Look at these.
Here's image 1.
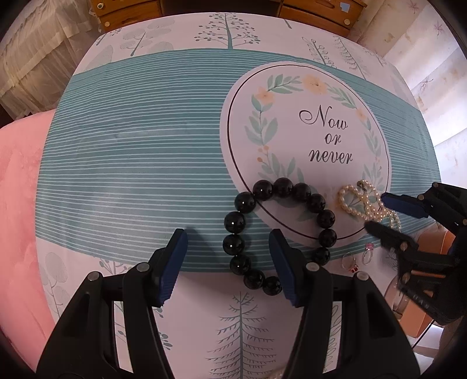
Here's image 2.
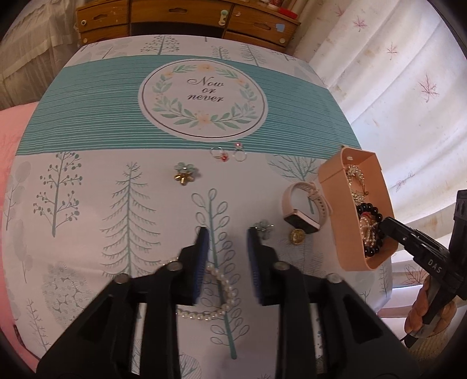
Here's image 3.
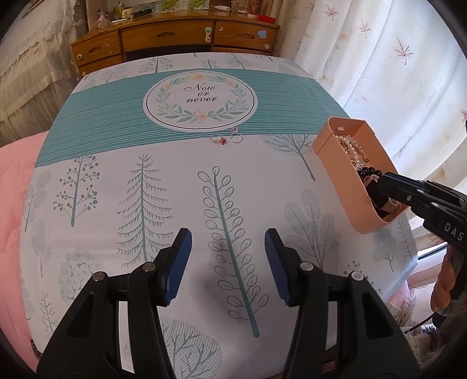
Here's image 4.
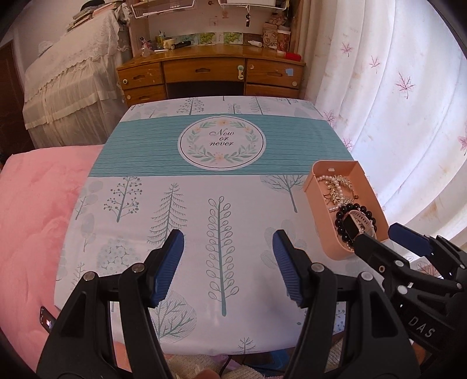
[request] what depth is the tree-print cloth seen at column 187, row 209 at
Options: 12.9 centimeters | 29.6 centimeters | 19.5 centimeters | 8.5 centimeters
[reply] 29.6 centimeters
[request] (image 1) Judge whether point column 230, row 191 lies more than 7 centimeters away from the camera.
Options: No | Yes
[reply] Yes
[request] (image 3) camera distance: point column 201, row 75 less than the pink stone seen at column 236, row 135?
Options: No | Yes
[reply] No
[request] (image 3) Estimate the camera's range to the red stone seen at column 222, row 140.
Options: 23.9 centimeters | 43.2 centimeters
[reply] 23.9 centimeters
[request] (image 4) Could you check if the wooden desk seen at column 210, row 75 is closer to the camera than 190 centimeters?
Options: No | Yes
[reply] Yes
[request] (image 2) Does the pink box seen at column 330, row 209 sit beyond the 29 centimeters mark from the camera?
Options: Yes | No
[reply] No
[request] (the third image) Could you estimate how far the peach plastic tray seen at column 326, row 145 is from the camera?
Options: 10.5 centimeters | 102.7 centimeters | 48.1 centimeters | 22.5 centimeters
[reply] 22.5 centimeters
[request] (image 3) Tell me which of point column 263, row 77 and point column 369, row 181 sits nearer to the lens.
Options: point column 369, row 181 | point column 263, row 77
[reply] point column 369, row 181
